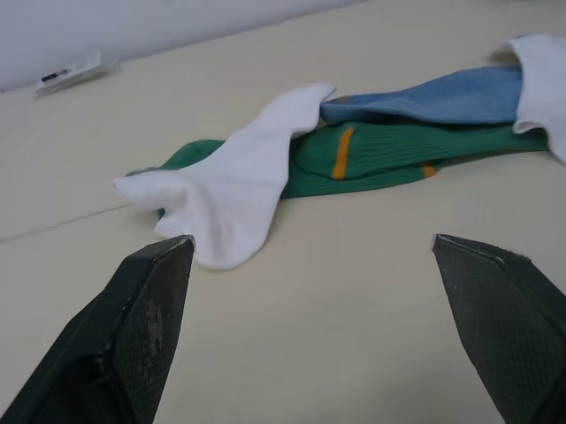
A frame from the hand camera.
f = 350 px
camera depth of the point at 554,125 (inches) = 9.7
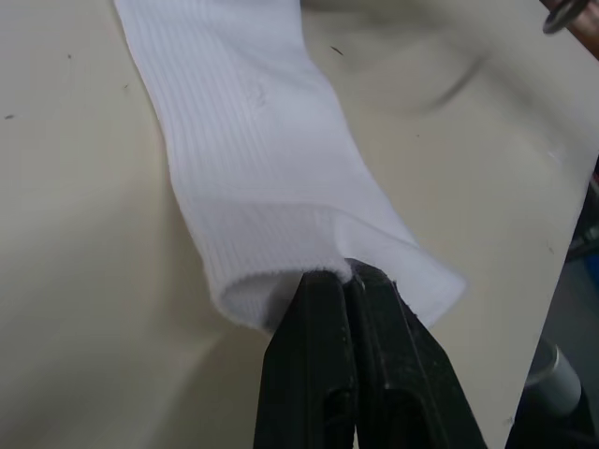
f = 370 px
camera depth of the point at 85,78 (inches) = 4.3
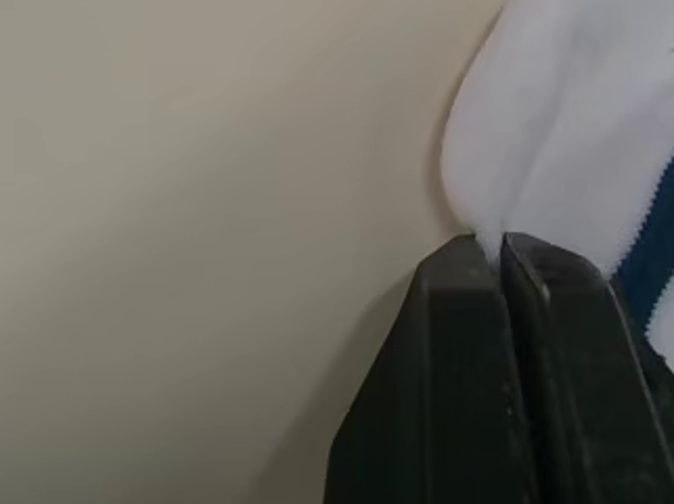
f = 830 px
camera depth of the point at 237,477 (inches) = 4.1
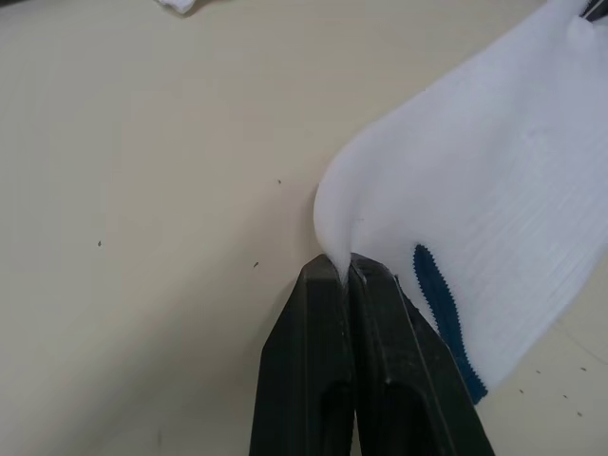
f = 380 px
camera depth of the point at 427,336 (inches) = 2.5
